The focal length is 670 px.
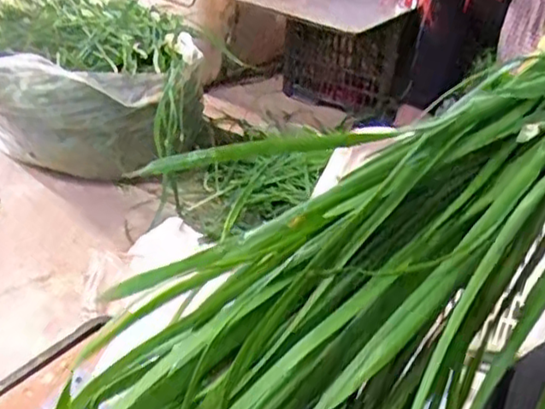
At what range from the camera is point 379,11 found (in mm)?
1952

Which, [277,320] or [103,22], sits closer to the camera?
[277,320]

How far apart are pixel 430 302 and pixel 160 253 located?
908 mm

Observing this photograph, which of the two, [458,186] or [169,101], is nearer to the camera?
[458,186]

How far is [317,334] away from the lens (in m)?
0.31

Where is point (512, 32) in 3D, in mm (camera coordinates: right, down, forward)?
(634, -456, 1777)

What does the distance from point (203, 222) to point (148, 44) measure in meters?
0.40

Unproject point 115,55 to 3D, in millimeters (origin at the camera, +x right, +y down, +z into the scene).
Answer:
(-335, -318, 1434)

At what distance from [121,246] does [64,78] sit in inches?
14.44

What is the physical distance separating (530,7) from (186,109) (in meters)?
0.93

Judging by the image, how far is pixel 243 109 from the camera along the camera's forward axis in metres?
1.93

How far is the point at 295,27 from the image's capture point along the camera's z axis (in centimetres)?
193.7

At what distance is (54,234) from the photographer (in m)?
1.40

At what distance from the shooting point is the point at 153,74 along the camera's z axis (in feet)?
4.65

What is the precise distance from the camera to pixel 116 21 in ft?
4.94

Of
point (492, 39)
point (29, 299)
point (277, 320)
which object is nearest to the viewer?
point (277, 320)

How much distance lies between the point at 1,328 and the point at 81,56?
1.965 feet

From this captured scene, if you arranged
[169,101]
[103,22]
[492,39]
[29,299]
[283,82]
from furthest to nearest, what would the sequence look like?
[283,82] > [492,39] > [103,22] > [169,101] > [29,299]

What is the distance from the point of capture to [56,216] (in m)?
1.44

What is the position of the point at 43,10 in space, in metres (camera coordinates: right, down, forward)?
(-0.532, -0.450, 1.565)

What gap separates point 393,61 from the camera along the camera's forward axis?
6.140 ft

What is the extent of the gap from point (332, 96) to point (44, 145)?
2.978 feet
